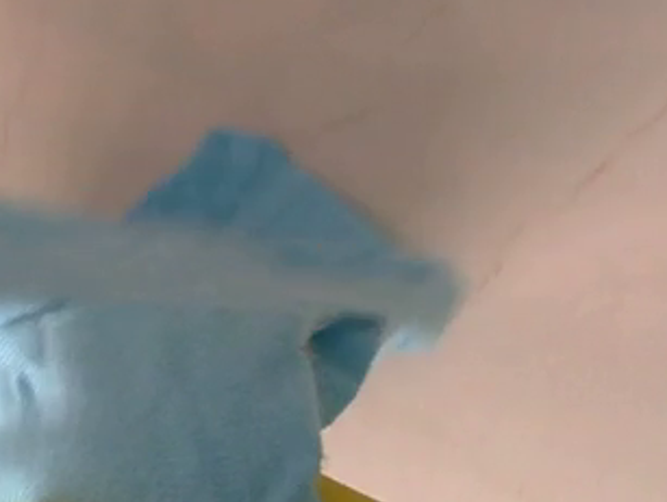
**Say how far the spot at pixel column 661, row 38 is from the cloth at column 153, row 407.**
They're about 13.9 inches apart.

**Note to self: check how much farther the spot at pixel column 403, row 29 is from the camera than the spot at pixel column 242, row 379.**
I'd say 14.0 inches.

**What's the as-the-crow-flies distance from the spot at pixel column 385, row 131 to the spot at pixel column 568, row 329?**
Approximately 5.2 inches.

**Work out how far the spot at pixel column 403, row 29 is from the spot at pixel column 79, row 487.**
15.6 inches or so.

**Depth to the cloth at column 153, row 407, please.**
The camera is 3.4 inches from the cloth at column 153, row 407.

